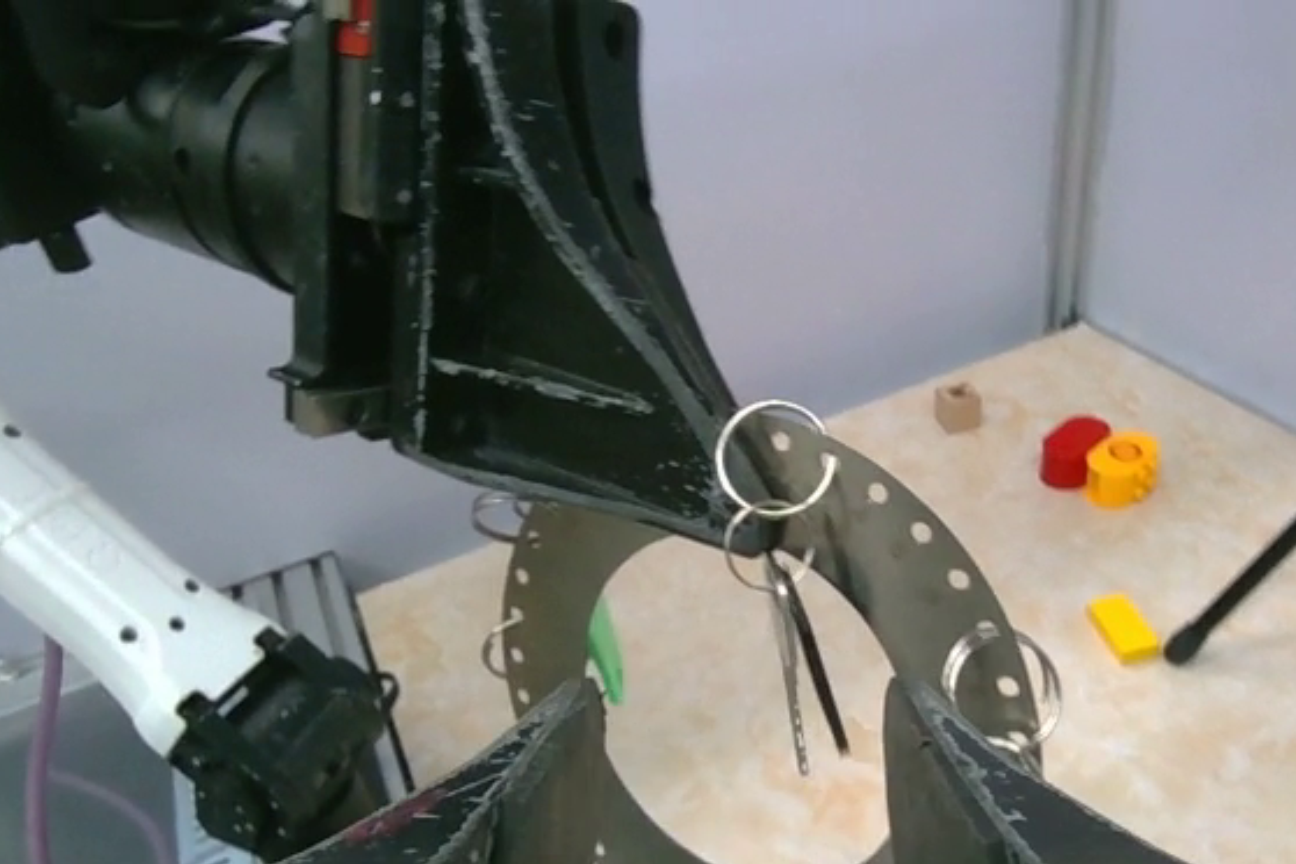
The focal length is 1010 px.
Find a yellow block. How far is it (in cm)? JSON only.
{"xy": [1122, 628], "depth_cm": 63.6}
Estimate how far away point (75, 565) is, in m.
0.435
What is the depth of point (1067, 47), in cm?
86.1
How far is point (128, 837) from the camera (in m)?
0.591
